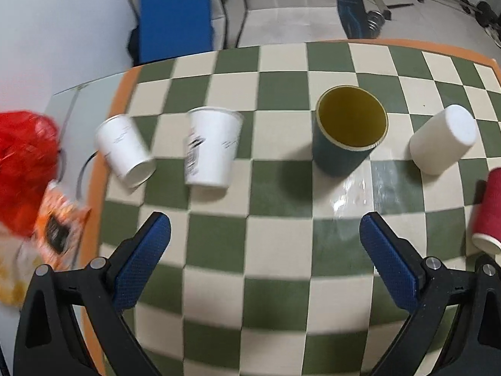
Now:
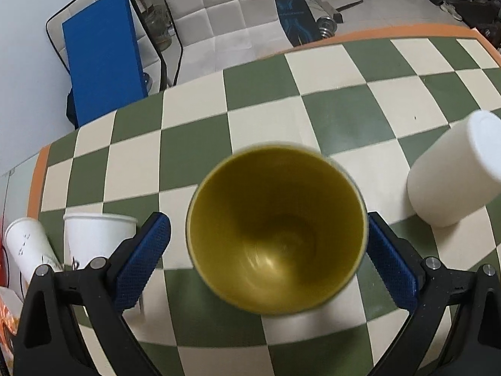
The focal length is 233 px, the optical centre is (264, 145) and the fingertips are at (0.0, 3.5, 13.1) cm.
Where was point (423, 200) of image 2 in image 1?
[418, 154]
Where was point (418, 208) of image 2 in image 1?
[414, 158]
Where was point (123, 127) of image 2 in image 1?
[224, 64]
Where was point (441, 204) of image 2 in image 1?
[429, 159]
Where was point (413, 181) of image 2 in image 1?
[413, 141]
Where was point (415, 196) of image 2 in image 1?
[414, 151]
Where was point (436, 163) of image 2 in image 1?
[429, 132]
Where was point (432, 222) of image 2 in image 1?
[422, 168]
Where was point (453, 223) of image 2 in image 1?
[435, 174]
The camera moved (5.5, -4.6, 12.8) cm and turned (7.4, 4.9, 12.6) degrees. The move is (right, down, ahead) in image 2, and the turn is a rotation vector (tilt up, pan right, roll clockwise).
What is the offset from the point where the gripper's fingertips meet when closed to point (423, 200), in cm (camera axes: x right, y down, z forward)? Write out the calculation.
Same point in image 1: (418, 154)
Lens distortion: too large to triangulate
Depth ≈ 15.4 cm
Right of the camera ≈ 13.0 cm
Down from the camera ≈ 4.5 cm
Offset = (right, down, depth) − fingertips = (13.0, 4.5, 15.4) − (0.0, 3.5, 13.1) = (13.0, 1.0, 2.3) cm
Between the fingers? no
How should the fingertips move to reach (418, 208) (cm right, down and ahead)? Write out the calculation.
Same point in image 1: (414, 158)
Lens distortion: too large to triangulate
Depth ≈ 16.2 cm
Right of the camera ≈ 13.2 cm
Down from the camera ≈ 5.4 cm
Offset = (right, down, depth) − fingertips = (13.2, 5.4, 16.2) − (0.0, 3.5, 13.1) = (13.2, 1.9, 3.1) cm
Between the fingers? no
